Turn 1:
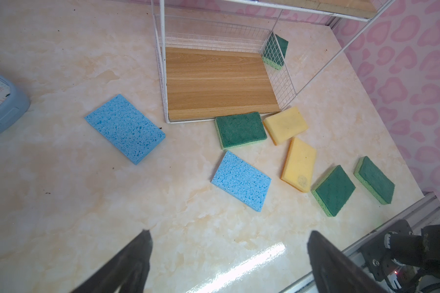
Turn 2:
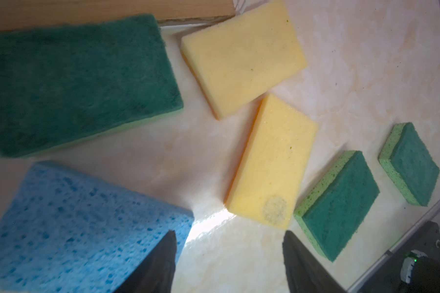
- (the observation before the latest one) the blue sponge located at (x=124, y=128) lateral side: Left
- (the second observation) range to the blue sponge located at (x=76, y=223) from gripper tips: 109 mm
